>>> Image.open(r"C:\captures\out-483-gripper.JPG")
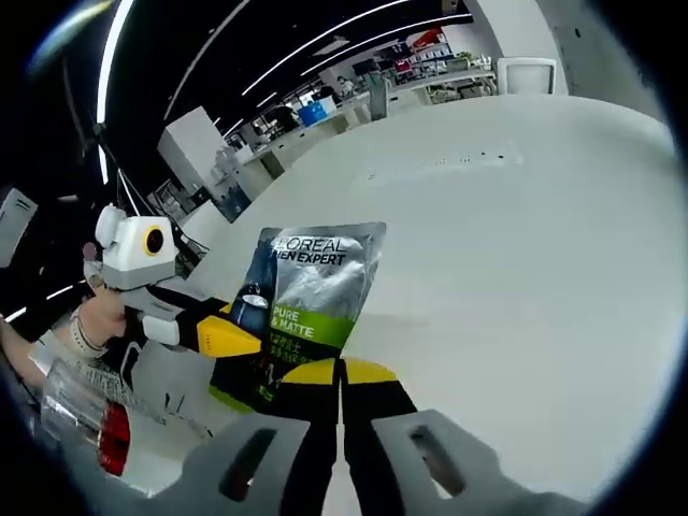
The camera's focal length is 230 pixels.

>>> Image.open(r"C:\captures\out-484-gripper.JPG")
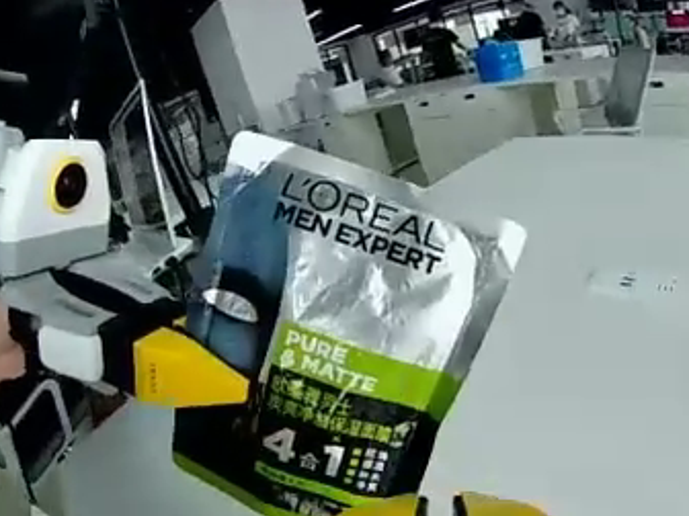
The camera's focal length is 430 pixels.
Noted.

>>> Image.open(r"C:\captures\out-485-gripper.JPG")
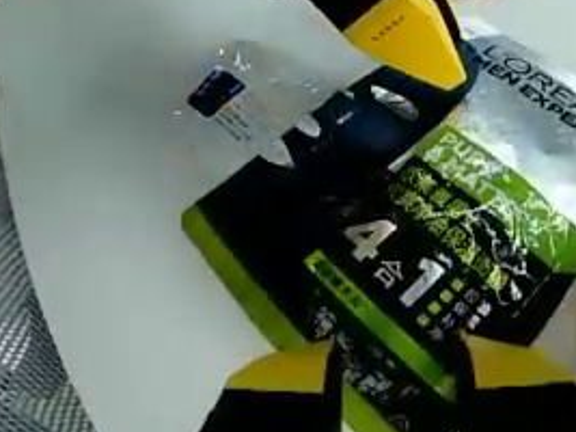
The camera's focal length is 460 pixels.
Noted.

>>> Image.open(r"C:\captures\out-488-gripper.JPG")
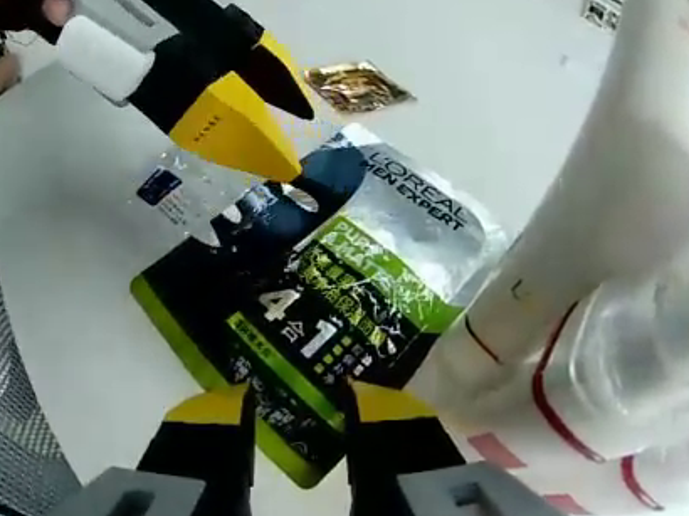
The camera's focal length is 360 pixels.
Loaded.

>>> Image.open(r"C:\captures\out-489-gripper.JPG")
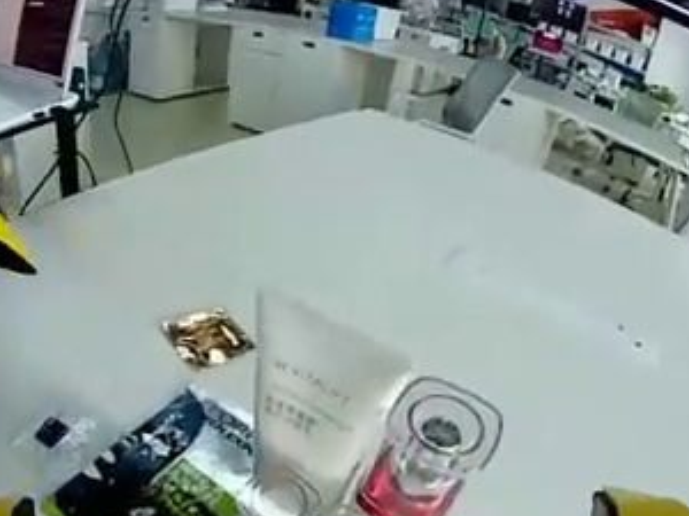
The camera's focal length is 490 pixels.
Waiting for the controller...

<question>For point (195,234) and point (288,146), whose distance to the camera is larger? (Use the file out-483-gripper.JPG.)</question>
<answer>Point (288,146).</answer>
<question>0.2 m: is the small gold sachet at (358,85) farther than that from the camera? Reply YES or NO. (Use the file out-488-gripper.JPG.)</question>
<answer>YES.</answer>
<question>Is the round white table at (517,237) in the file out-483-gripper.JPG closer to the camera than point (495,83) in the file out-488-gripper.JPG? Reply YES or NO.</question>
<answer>YES.</answer>
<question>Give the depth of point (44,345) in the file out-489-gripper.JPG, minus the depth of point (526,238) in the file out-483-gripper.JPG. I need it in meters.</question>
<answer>0.20 m.</answer>
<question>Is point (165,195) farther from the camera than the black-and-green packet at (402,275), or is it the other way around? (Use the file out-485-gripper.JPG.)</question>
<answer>Point (165,195).</answer>
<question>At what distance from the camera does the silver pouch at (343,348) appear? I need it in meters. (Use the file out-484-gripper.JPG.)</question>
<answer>About 0.16 m.</answer>
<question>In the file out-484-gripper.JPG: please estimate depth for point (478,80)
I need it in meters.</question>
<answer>About 2.72 m.</answer>
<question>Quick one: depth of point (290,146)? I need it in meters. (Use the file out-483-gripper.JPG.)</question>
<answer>About 2.60 m.</answer>
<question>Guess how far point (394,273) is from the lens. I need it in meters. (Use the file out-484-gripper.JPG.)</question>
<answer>About 0.16 m.</answer>
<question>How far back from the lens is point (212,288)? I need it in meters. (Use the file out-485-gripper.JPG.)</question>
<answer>About 0.15 m.</answer>
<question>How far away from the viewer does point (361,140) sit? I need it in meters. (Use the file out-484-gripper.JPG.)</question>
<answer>About 3.70 m.</answer>
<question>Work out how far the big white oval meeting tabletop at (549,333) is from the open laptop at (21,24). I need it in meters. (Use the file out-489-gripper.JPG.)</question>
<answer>About 0.81 m.</answer>
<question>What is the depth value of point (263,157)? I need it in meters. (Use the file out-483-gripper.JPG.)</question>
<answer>About 3.34 m.</answer>
